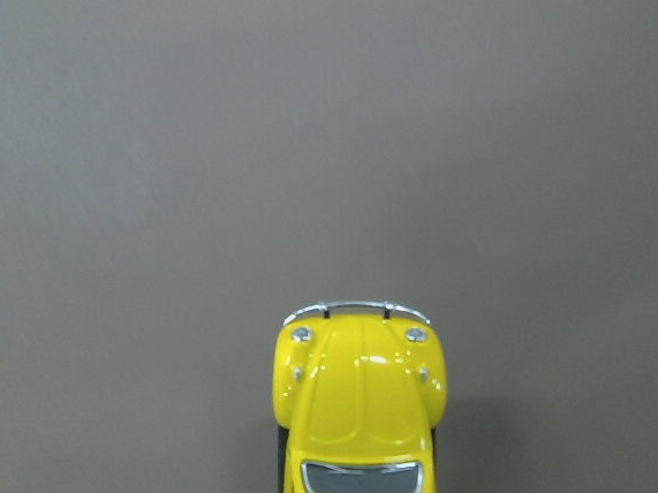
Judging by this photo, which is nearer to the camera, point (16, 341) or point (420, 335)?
point (420, 335)

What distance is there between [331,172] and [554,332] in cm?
11.2

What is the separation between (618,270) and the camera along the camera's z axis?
0.716ft

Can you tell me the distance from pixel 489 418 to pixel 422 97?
0.449 ft

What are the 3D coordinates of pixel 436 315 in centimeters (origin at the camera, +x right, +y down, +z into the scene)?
(4.3, 2.8, 21.8)

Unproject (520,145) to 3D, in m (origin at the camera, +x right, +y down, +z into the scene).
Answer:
(0.082, -0.043, 0.230)

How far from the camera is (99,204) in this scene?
23.3 cm

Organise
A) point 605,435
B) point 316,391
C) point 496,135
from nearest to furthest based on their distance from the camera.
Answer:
1. point 316,391
2. point 605,435
3. point 496,135

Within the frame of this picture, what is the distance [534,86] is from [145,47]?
0.176 m

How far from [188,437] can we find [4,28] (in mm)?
209

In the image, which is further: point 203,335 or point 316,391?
point 203,335

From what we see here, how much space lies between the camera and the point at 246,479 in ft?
0.677

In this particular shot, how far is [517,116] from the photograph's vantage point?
9.17 inches

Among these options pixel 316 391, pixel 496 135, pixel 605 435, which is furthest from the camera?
pixel 496 135

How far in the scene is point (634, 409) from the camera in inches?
8.17

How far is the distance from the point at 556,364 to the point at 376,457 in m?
0.115

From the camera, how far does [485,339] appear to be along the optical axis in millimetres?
214

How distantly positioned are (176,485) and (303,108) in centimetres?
16.4

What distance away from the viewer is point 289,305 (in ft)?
0.725

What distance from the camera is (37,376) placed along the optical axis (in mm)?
220

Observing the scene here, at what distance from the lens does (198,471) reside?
8.16 inches

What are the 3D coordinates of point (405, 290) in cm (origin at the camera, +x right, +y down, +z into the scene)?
(3.1, 1.8, 22.0)
